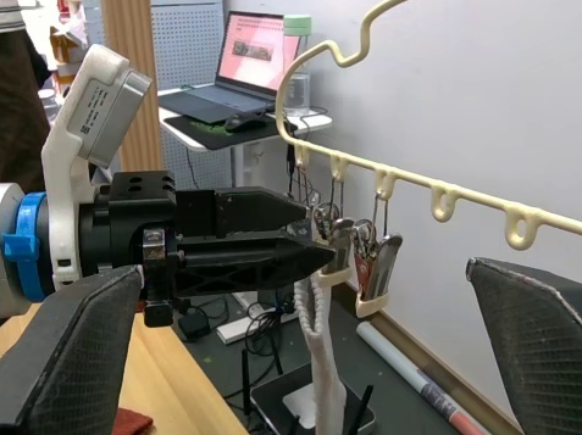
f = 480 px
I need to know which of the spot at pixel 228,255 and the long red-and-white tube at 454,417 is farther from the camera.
the long red-and-white tube at 454,417

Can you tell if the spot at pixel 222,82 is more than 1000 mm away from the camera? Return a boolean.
true

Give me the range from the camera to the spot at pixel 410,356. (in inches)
53.9 in

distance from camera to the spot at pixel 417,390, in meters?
1.313 m

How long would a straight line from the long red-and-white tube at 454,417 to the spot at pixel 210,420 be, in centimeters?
103.3 cm

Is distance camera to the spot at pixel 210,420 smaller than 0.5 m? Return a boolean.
true

